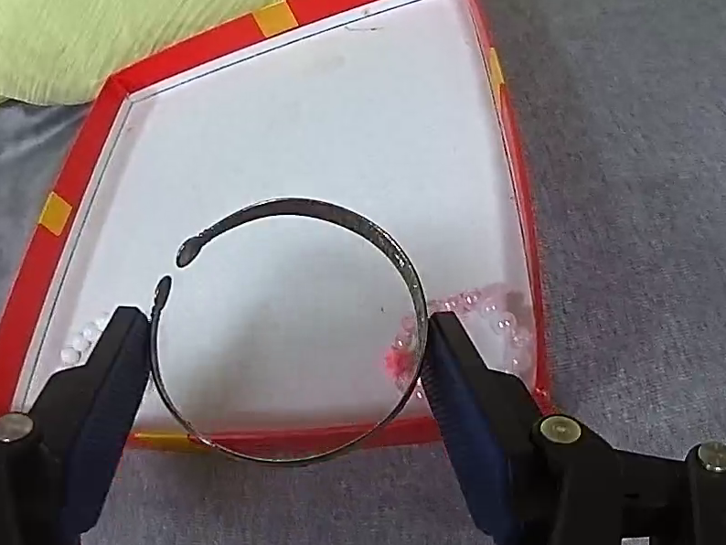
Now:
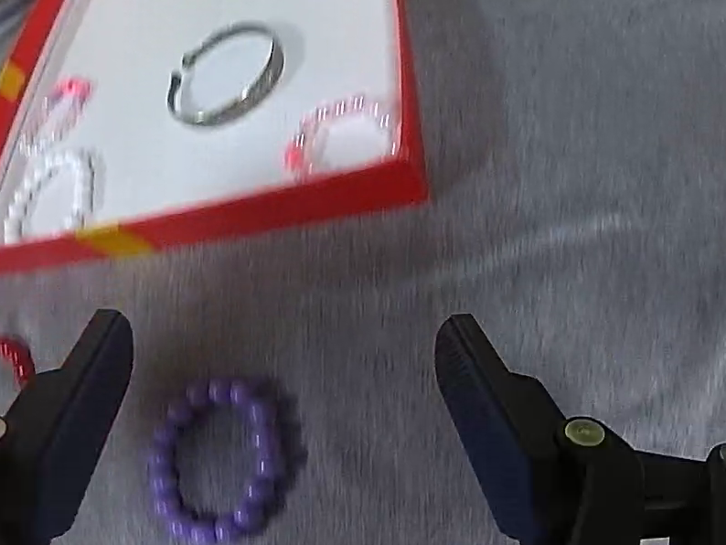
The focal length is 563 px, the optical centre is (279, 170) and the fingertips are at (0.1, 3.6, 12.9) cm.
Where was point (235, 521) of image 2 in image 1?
out of view
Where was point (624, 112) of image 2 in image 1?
out of view
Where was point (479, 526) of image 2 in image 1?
out of view
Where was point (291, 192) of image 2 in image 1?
[392, 414]
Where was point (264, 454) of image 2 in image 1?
out of view
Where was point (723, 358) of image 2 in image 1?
out of view
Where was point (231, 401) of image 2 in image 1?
out of view
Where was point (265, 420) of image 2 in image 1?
out of view
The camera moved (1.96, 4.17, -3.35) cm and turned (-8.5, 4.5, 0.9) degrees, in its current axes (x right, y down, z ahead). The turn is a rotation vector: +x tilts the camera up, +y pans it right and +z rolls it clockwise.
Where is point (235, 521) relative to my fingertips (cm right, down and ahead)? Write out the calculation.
In image 1: out of view, so can't triangulate
Estimated depth ≈ 15.3 cm
Right of the camera ≈ -1.4 cm
Down from the camera ≈ 11.1 cm
Offset = (right, down, depth) − fingertips = (-1.4, 11.1, 15.3) − (0.1, 3.6, 12.9) = (-1.5, 7.5, 2.4) cm
Between the fingers? no
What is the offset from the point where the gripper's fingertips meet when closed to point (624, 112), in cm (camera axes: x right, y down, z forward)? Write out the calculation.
In image 1: out of view, so can't triangulate
Estimated depth ≈ 17.9 cm
Right of the camera ≈ 12.7 cm
Down from the camera ≈ -2.2 cm
Offset = (right, down, depth) − fingertips = (12.7, -2.2, 17.9) − (0.1, 3.6, 12.9) = (12.6, -5.8, 5.0) cm
Between the fingers? no
